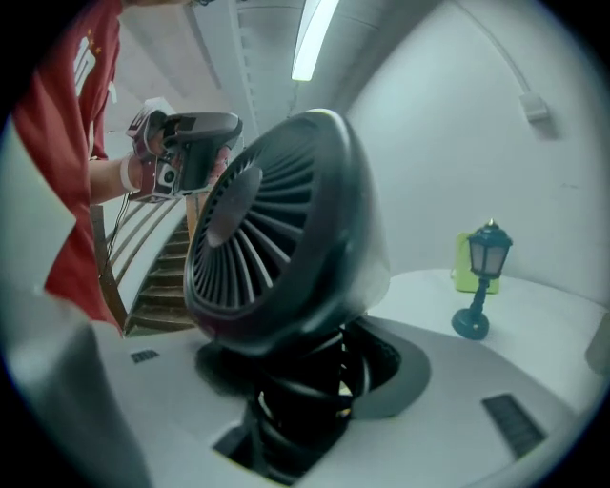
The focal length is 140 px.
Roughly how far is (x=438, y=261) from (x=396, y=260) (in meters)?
0.338

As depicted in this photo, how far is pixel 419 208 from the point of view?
70.7 cm

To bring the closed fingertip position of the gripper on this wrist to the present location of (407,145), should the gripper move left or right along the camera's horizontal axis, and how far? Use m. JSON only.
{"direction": "right", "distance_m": 0.642}

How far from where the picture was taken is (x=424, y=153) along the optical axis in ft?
1.962

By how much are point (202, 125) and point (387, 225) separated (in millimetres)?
1159

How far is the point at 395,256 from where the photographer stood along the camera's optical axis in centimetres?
95.1

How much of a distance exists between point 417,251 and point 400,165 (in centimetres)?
57.3

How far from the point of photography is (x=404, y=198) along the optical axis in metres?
0.816

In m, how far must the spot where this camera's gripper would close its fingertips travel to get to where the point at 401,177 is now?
1.063

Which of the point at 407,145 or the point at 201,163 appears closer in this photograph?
the point at 201,163

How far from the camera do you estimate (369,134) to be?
1056 millimetres

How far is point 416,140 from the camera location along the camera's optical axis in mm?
622

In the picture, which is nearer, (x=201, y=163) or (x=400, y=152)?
(x=201, y=163)

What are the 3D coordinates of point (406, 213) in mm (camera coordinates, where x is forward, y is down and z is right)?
(815, -187, 643)

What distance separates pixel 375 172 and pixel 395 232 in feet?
1.783

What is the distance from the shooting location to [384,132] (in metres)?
0.865

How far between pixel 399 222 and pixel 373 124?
88.5cm

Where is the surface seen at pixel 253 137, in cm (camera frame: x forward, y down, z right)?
(224.0, -193.7, -100.6)

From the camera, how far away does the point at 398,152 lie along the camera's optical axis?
0.788 metres

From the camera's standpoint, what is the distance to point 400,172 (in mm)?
808

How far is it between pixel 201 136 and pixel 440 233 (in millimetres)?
945

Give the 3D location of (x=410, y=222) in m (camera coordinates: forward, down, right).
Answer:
(0.792, -0.122, 0.651)

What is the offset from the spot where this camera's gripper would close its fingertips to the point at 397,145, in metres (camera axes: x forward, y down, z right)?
(0.671, -0.713, 0.627)
